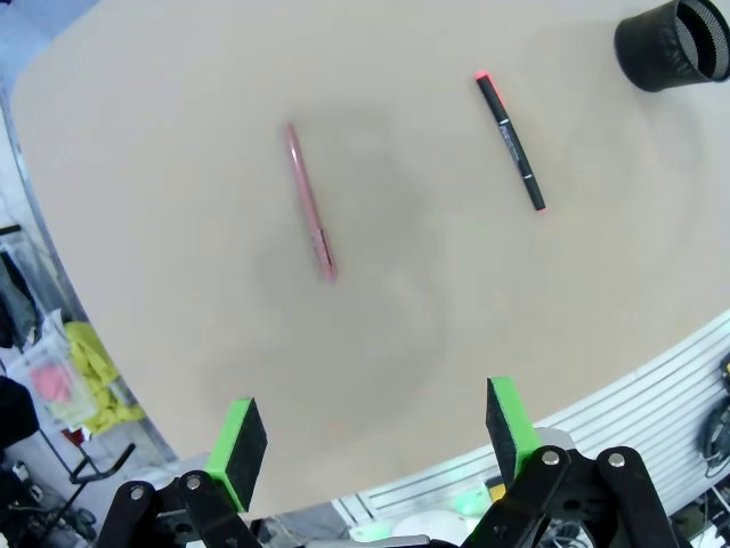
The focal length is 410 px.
3D dist point (x=338, y=483) to point (x=30, y=456) (metres): 2.164
point (x=338, y=483)/point (x=386, y=270) closer to camera: point (x=386, y=270)
point (x=30, y=456) depth (metres): 1.512
point (x=476, y=531) camera range (metres): 0.079
depth to point (x=277, y=18) (metres): 0.304
range point (x=277, y=18) to point (x=386, y=270) (metres): 0.246
